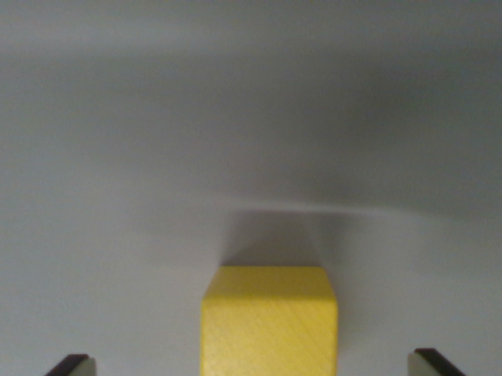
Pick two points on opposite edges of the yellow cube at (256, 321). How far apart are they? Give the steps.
Physical size ~ 4.4 cm
Edges: (201, 321), (336, 321)
Apparent size = 336 - 201 = 135 px
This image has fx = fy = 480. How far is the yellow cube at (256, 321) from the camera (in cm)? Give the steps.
Depth = focal length * physical size / apparent size = 480 * 4.4 / 135 = 15.6 cm
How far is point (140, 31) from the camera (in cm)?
19.3
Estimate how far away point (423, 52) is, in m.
0.189
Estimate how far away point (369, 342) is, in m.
0.200
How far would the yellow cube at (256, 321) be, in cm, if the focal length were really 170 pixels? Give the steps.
Depth = focal length * physical size / apparent size = 170 * 4.4 / 135 = 5.5 cm
